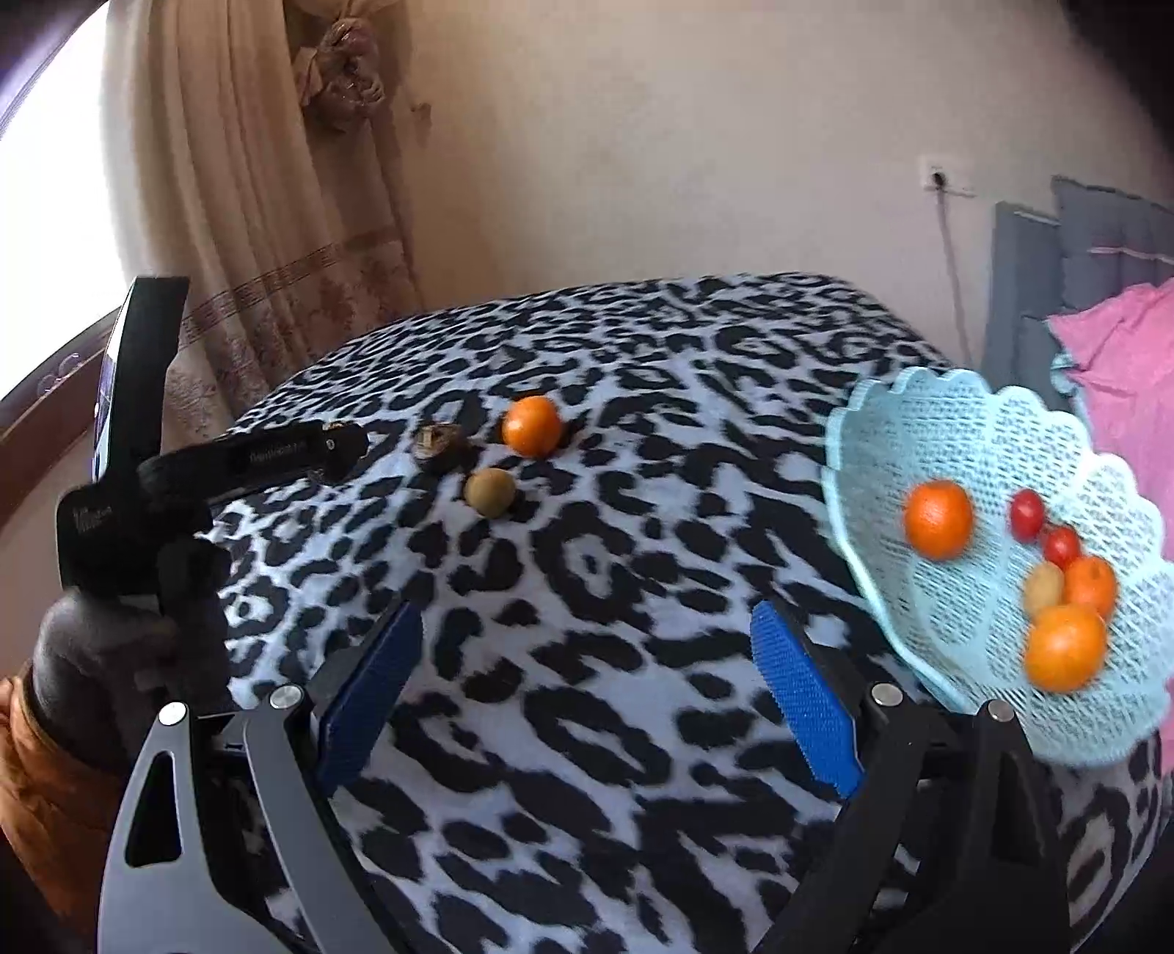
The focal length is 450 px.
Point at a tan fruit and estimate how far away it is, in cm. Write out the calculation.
Location: (489, 492)
Opposite edges: (471, 475), (510, 506)
Size in the image = √((510 − 471)² + (506 − 475)²) = 50 px
Physical size ≈ 2.8 cm
Depth = focal length × physical size / size in the image = 450 × 2.8 / 50 = 25.2 cm
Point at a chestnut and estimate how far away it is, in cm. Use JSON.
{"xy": [439, 442], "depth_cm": 28.6}
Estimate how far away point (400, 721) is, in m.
0.16
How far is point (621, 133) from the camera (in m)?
0.86
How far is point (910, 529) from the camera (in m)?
0.16
